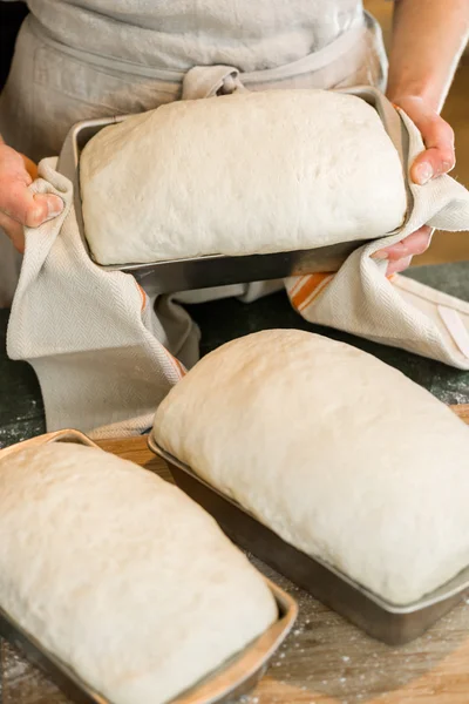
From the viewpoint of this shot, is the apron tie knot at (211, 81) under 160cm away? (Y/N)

Y

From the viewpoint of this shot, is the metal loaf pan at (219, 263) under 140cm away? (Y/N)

Y

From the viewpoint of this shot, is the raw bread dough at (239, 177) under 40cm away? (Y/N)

N

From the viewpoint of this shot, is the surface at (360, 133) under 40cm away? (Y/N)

N

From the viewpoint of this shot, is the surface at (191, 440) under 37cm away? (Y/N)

N

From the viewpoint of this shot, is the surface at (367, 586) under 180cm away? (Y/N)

Y

